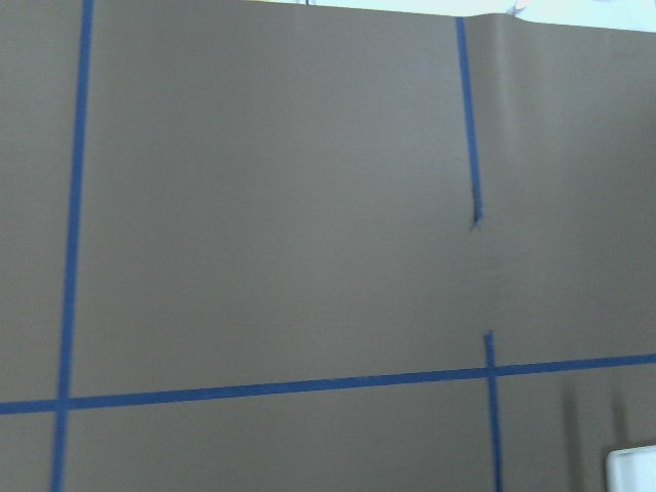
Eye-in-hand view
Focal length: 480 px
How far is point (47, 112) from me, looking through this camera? about 445 mm
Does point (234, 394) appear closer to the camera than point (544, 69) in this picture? yep
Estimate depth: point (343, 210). about 486 mm
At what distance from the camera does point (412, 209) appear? about 501 mm
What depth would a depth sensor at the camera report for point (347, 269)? about 476 mm
